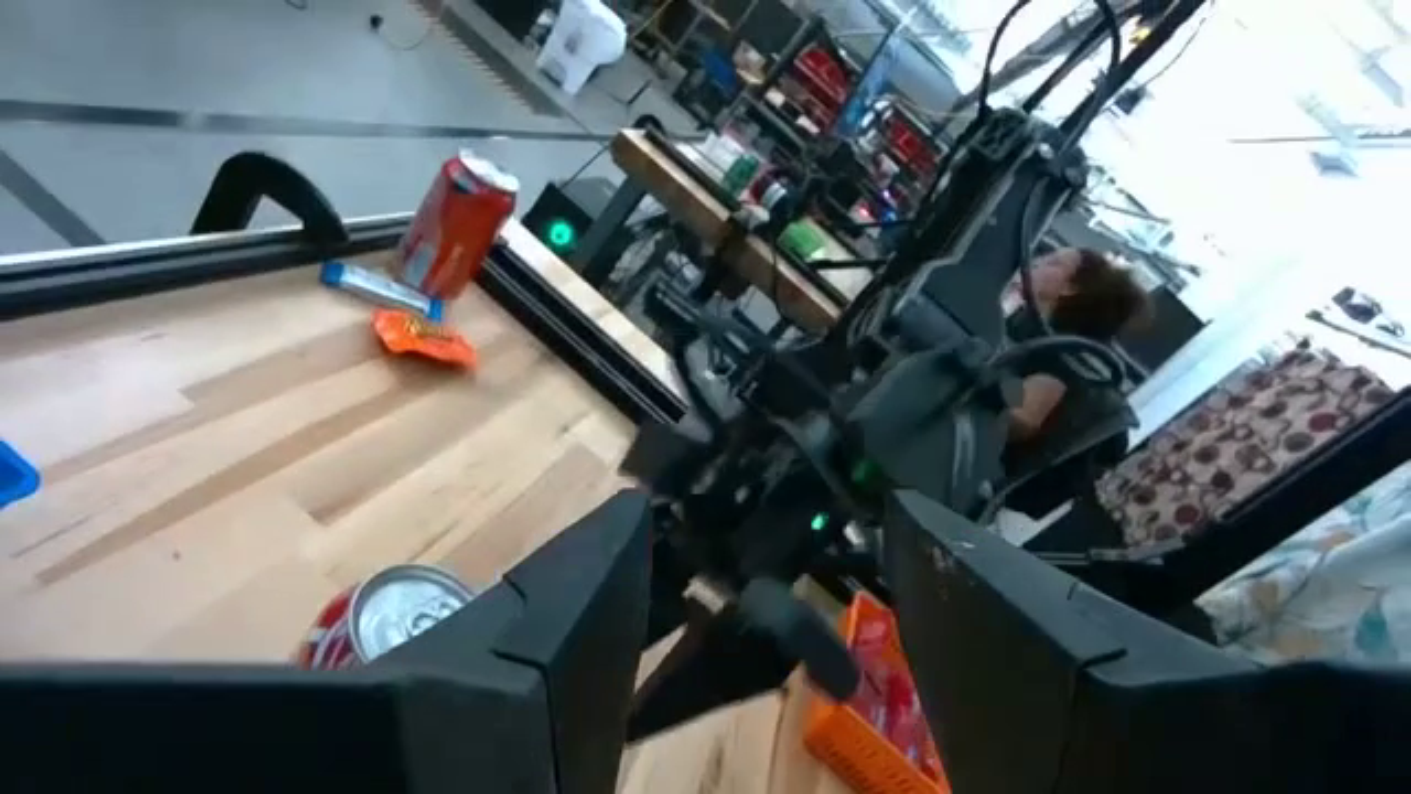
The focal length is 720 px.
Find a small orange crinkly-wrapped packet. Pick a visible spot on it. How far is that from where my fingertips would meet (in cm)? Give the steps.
Where the fingertips would meet: pixel (776, 527), depth ≈ 11.0 cm
Small orange crinkly-wrapped packet: pixel (408, 334), depth ≈ 54.9 cm
Forward = object depth - fingertip depth = 54.9 - 11.0 = 43.9 cm
Right of the fingertips ≈ -24.2 cm
Down from the fingertips ≈ -7.2 cm
Total distance = sqrt(forward^2 + right^2 + down^2) = sqrt(43.9^2 + (-24.2)^2 + (-7.2)^2) = 50.6 cm
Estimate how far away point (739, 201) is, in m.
1.765
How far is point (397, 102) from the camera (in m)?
3.171
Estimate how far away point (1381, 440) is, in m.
0.548
